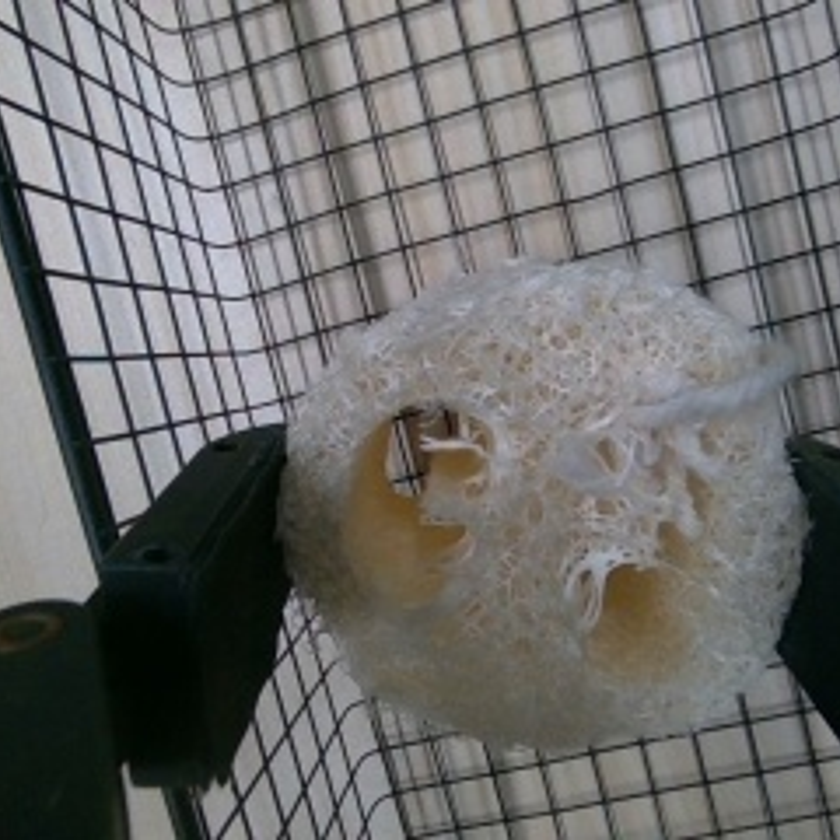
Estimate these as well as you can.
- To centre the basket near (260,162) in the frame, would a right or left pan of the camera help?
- left
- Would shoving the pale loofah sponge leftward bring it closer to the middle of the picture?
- yes
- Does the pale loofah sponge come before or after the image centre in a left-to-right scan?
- after
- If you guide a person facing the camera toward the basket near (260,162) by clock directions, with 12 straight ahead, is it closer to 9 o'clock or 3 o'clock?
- 3 o'clock
